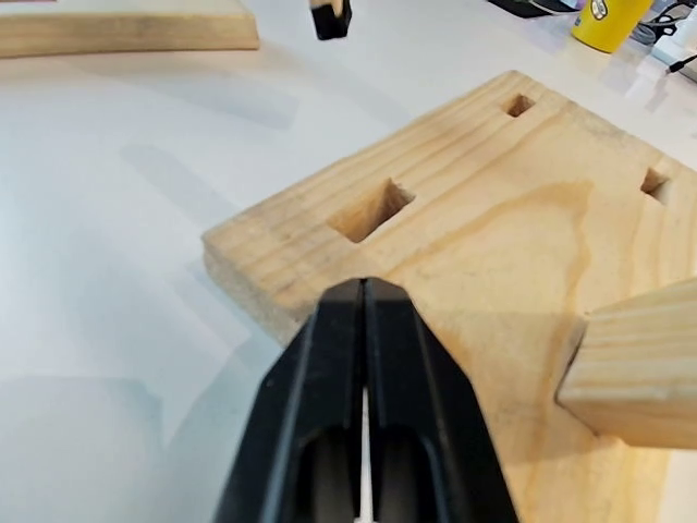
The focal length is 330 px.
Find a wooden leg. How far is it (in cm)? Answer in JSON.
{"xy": [630, 381], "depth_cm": 8.5}
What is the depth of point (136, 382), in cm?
10.7
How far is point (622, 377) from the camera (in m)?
0.087
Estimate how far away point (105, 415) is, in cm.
10.1
